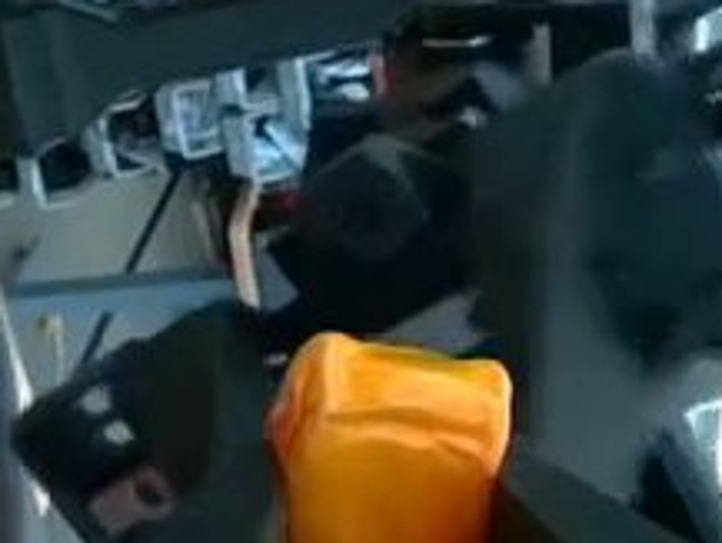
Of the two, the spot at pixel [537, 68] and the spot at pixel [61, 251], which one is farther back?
spot at pixel [61, 251]
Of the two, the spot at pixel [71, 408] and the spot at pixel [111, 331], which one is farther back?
spot at pixel [111, 331]
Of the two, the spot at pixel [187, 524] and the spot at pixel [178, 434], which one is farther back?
spot at pixel [178, 434]
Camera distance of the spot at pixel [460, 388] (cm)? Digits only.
10.1
